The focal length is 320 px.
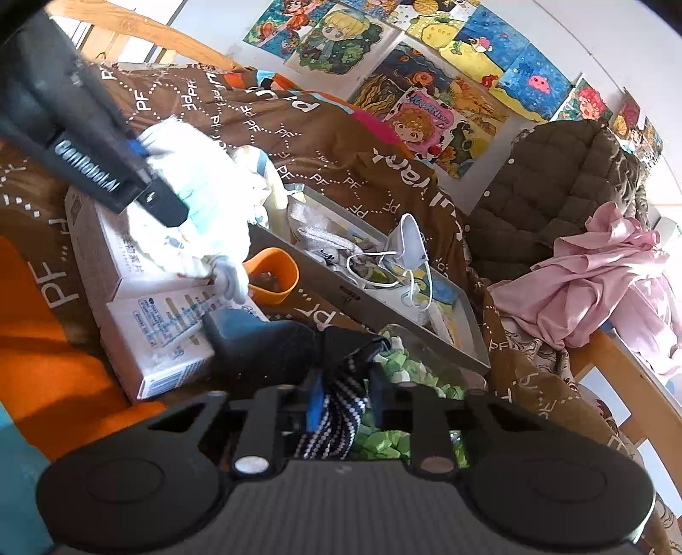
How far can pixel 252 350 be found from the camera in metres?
0.18

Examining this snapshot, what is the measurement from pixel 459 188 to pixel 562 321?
2.739 ft

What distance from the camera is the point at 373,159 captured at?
0.67 meters

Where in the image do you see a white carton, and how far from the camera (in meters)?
(157,337), 0.147 meters

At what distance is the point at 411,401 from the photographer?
9.0 centimetres

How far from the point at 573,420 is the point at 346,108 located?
82.7 centimetres

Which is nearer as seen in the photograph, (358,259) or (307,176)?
(358,259)

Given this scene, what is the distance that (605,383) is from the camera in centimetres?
37.1

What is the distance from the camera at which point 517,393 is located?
1.010ft

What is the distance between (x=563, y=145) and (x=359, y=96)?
0.75 meters

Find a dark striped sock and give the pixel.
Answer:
[336,422]

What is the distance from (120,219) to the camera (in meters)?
0.16

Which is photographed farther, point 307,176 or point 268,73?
point 268,73

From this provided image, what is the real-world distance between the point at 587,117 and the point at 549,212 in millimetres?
784

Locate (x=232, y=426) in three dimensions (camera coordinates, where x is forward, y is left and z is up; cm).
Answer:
(7.8, 3.1, -3.6)

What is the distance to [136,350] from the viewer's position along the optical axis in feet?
0.43

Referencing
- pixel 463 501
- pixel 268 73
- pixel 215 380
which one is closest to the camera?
pixel 463 501

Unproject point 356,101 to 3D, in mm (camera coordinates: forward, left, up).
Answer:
(1043, -42, 740)

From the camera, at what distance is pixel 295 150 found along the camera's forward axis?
0.57 m
